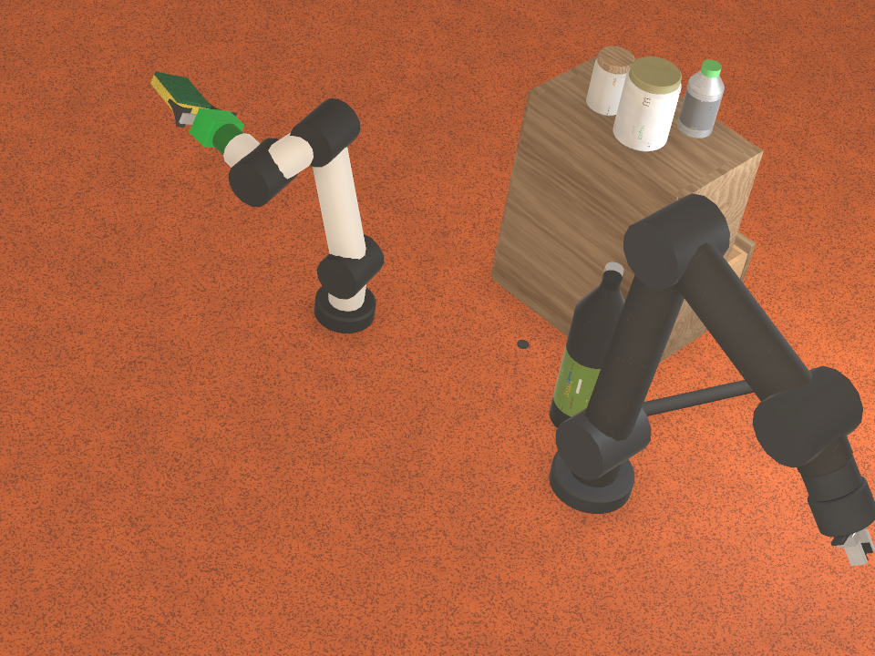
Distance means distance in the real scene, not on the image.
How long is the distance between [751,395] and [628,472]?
33.1cm

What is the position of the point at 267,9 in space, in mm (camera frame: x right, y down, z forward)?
(-339, -635, 3881)

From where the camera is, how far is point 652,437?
316.6cm

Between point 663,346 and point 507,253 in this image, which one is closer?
point 663,346

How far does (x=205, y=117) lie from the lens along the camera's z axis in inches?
122.36

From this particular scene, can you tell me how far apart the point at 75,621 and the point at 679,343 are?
1147 mm

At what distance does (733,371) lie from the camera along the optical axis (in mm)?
3305

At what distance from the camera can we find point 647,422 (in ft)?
9.800

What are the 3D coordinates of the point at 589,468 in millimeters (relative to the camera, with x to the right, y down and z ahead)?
(231, 214, 2967)

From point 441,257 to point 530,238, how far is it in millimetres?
209

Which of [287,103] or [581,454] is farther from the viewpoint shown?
[287,103]

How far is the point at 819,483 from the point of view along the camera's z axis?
102.57 inches

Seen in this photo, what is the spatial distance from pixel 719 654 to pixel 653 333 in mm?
492

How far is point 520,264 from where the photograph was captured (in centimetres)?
331.9

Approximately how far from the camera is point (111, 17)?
379.2cm

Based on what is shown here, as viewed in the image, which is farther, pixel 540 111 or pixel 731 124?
pixel 731 124

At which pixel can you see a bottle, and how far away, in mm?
(702,101), 3042 mm

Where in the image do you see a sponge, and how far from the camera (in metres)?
(179,91), 3.174 metres

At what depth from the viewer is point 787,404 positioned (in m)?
2.554
